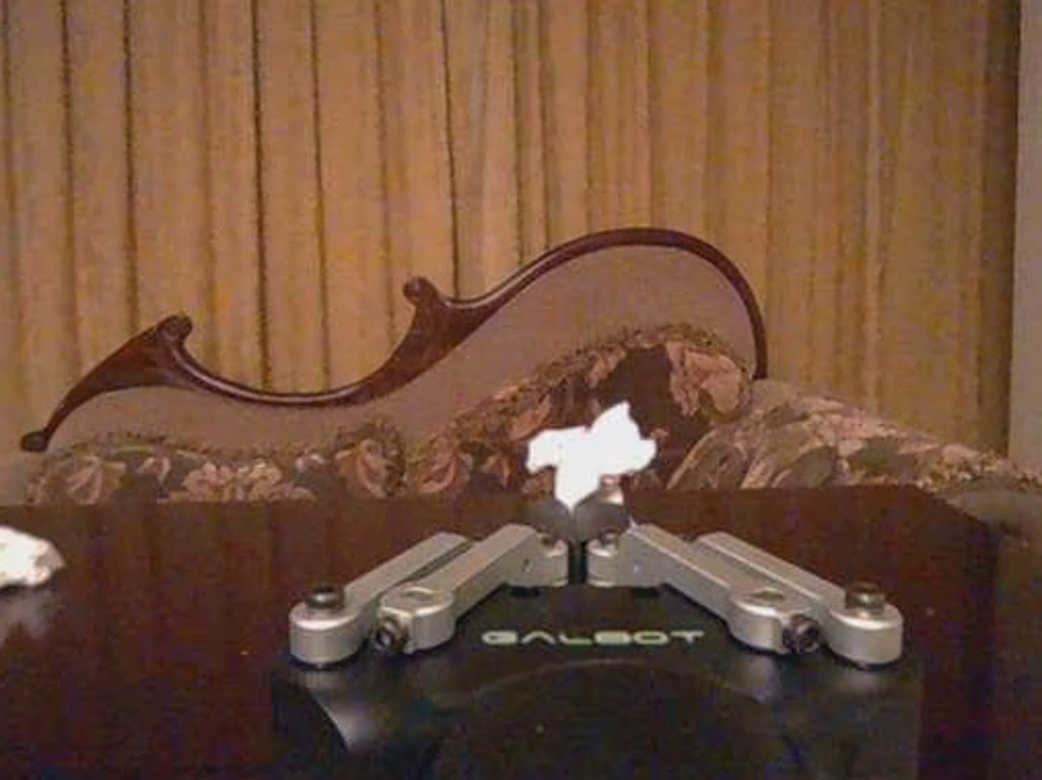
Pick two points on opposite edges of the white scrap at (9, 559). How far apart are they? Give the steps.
Physical span ≈ 3.6 cm
Opposite edges: (9, 527), (9, 585)
Apparent span = 585 - 527 = 58 px
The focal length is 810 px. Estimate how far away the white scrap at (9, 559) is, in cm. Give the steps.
Depth = focal length · physical span / apparent span = 810 · 3.6 / 58 = 50.3 cm
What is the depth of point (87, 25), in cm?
221.6
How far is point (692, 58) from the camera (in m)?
2.354
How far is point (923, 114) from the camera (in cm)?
240.9
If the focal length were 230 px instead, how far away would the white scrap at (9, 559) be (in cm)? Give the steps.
Depth = focal length · physical span / apparent span = 230 · 3.6 / 58 = 14.3 cm
